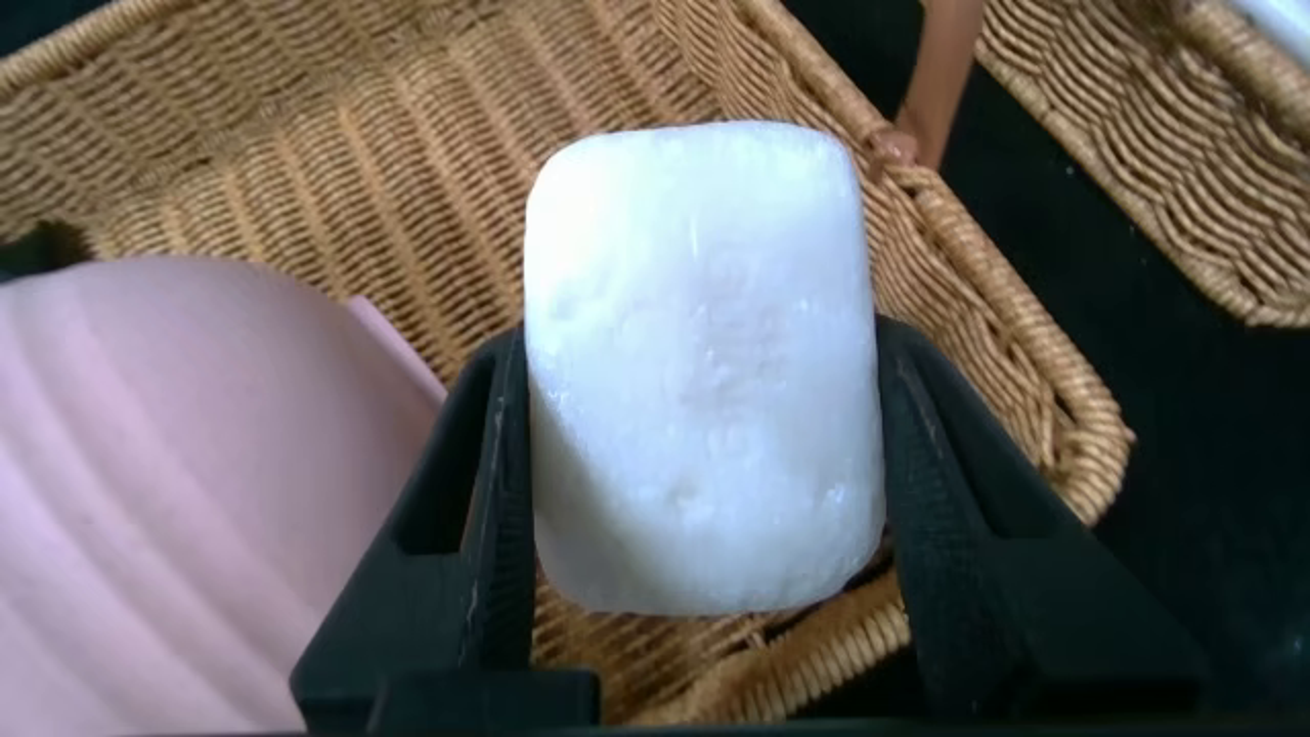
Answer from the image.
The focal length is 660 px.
Relative to the camera, where is the basket weave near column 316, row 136? Axes are x right, y down, z forward; units are cm.
(-14.0, -9.9, 28.4)

Taking the camera as the origin, where is the white soap bar? Express it as x, y, z in cm along x right, y down, z forward.
(0.9, -1.2, 10.5)

